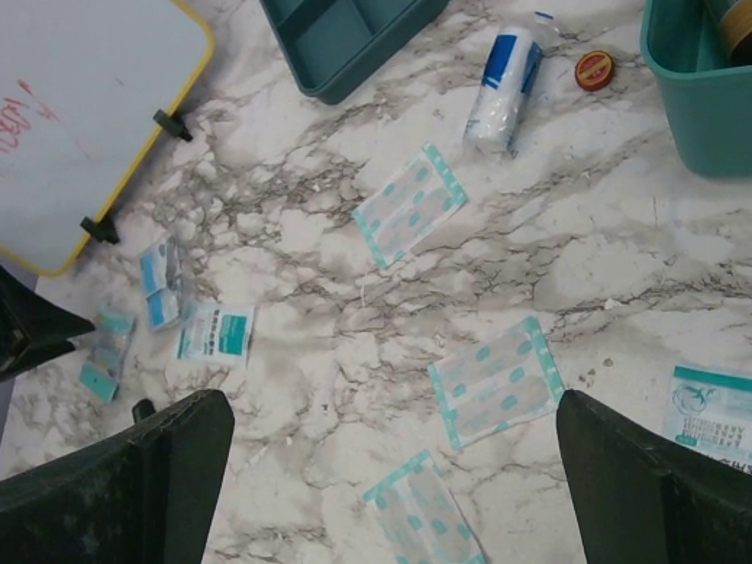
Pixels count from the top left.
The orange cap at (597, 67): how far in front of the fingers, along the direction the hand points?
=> about 30.1 centimeters
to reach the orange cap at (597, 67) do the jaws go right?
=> yes
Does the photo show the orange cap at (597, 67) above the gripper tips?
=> yes
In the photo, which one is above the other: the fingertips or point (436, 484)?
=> the fingertips
